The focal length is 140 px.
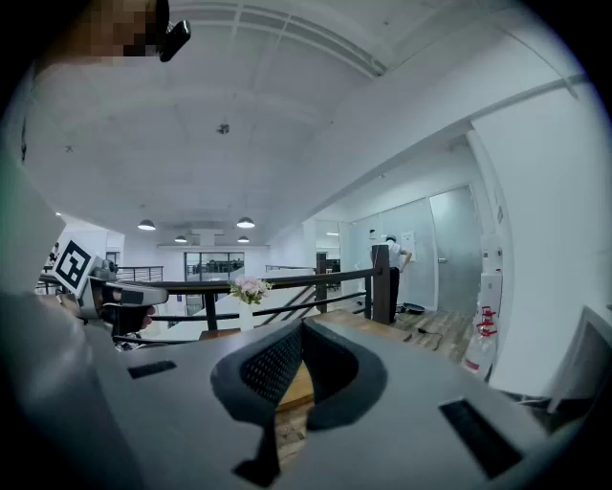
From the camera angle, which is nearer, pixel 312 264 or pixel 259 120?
pixel 259 120

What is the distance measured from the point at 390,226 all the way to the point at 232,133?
4.035 m

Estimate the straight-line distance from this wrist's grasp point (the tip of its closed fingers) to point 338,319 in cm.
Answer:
93.2

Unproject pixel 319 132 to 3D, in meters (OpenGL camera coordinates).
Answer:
(0.276, 2.211, -2.339)

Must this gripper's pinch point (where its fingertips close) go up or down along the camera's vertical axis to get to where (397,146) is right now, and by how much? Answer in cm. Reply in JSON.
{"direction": "up", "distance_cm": 107.0}

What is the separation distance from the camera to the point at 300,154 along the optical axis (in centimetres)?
295.4

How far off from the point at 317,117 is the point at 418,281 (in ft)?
12.448

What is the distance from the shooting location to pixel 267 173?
3487 mm

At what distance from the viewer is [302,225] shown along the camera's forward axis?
3.919 meters

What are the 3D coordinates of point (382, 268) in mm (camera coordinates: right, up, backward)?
(870, -237, -1499)

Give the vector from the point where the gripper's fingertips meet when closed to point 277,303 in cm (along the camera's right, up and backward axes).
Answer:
(-46.4, -90.8, -223.0)

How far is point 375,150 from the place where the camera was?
139.2 centimetres

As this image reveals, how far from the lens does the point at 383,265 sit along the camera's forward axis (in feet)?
4.920

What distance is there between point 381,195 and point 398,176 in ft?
2.168

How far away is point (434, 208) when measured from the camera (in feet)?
7.639

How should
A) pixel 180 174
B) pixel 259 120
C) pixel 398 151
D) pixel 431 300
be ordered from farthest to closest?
pixel 180 174 > pixel 431 300 > pixel 259 120 > pixel 398 151

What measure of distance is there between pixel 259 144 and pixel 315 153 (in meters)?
1.171

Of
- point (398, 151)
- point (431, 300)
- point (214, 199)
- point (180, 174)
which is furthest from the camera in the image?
point (214, 199)

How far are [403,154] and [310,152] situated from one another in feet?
7.138

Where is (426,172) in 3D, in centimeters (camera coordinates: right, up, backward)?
(257.5, 158.5, -231.8)

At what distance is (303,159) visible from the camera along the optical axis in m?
3.048

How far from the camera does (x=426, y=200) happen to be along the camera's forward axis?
2470 millimetres

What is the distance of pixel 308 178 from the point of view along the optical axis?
2882 millimetres

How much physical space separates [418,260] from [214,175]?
528.1cm

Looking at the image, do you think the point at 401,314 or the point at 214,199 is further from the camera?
the point at 214,199

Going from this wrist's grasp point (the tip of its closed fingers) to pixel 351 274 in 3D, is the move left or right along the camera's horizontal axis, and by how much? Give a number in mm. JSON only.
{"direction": "right", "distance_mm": 430}

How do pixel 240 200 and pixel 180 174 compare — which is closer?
pixel 180 174
